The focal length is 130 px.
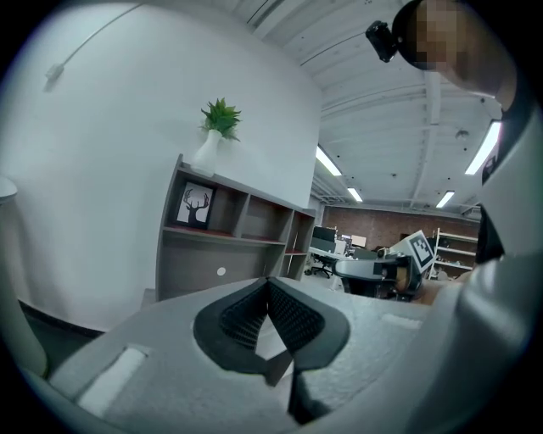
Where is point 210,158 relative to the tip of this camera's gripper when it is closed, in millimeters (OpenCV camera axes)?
(-242, -277, 341)

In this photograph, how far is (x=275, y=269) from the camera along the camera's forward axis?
2.512ft

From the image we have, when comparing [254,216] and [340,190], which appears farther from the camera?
[340,190]

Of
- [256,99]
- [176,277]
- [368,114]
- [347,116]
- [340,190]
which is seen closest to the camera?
[176,277]

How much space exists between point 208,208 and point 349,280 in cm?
57.2

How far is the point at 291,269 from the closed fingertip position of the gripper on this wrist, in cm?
94.7

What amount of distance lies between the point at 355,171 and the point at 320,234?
6.665 ft

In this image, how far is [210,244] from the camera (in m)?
0.598

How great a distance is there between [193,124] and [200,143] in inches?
4.25

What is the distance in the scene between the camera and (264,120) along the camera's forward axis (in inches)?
28.47

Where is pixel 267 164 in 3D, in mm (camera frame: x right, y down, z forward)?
(-19, -323, 776)

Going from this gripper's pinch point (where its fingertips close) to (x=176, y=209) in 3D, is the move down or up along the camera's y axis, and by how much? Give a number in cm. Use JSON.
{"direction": "up", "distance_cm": 7.6}

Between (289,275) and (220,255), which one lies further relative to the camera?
(289,275)

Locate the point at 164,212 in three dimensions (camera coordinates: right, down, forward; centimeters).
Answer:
(-35.6, -0.9, 35.7)

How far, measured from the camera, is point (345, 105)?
4.426ft

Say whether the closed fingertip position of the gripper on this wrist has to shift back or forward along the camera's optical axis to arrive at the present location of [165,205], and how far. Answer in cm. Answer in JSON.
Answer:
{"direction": "forward", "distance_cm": 24.9}

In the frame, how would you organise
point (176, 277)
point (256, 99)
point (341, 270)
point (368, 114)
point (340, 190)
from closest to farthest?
point (341, 270), point (176, 277), point (256, 99), point (368, 114), point (340, 190)

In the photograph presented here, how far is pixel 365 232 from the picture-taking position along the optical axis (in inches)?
180.99

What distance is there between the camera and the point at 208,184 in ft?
1.734

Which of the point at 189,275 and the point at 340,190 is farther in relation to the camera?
the point at 340,190

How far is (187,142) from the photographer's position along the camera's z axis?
476 mm

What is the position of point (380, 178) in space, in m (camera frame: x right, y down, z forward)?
(3.095, -1.036, 2.887)

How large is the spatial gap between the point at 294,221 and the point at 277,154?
1.653 ft

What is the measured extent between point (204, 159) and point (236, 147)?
262 mm

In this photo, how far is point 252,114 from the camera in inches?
26.16

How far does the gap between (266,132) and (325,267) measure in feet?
14.472

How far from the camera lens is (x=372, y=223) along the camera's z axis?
4451 mm
